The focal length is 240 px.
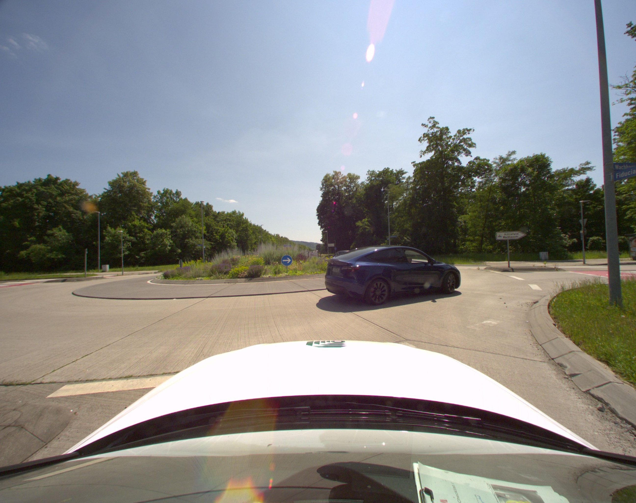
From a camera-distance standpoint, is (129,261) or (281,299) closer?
(281,299)

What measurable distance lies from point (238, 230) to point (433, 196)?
55.7 m

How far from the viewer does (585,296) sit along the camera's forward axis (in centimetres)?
608

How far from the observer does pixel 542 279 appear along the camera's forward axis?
1056cm

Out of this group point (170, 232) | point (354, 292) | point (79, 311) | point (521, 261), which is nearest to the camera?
point (354, 292)

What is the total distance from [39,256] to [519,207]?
66617 mm

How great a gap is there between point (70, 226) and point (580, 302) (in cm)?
6291

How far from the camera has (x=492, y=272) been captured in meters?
13.8

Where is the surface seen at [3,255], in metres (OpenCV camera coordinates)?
(-58.01, 0.88, 43.30)

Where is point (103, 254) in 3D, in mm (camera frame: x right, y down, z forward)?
(-35279, 665, 38377)

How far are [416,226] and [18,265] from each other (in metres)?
64.7

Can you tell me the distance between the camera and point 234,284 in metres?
10.6

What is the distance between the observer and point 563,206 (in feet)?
133

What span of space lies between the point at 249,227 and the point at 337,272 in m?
73.8

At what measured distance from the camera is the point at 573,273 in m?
12.7

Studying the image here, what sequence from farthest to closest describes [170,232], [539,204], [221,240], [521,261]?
[221,240], [170,232], [539,204], [521,261]

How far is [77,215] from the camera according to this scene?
42425mm

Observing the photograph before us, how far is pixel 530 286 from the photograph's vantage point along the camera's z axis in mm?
9049

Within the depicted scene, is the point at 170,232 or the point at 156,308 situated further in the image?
the point at 170,232

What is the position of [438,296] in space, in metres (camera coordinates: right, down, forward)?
(3.50, 1.40, 7.20)

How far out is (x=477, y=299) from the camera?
6.78 meters

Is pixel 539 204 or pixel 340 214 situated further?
pixel 340 214

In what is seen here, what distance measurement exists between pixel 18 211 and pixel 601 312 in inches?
2563
